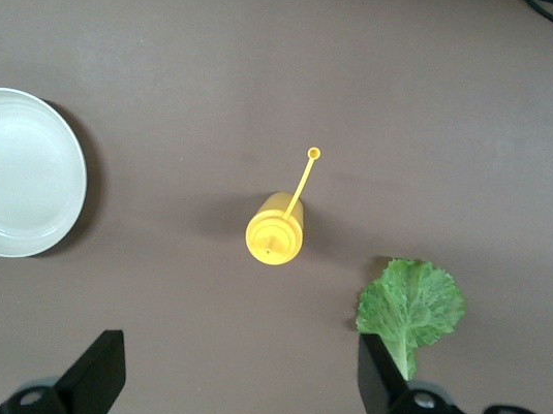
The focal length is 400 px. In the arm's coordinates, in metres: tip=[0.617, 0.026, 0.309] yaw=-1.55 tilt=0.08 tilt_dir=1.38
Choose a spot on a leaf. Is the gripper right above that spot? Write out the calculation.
Leaf: pixel (410, 307)
Going straight down, the gripper lands at: (271, 252)
Error right in the picture ≈ 0.149 m
Error up in the picture ≈ -0.095 m
Picture right, in the arm's axes = (cos(yaw), sin(yaw)) = (cos(-1.55), sin(-1.55)) = (0.021, -1.000)
Picture up, in the arm's axes = (-sin(yaw), cos(yaw)) = (1.000, 0.021)
Move = error right * picture right + error up * picture up = 0.149 * (0.021, -1.000) + (-0.095) * (1.000, 0.021) = (-0.092, -0.151) m
New position = tip + move = (0.617, 0.026) + (-0.092, -0.151) = (0.525, -0.125) m
Length of the move = sqrt((-0.092)^2 + (-0.151)^2) = 0.177 m
Lined up (within 0.02 m)? 0.177 >= 0.02, so no
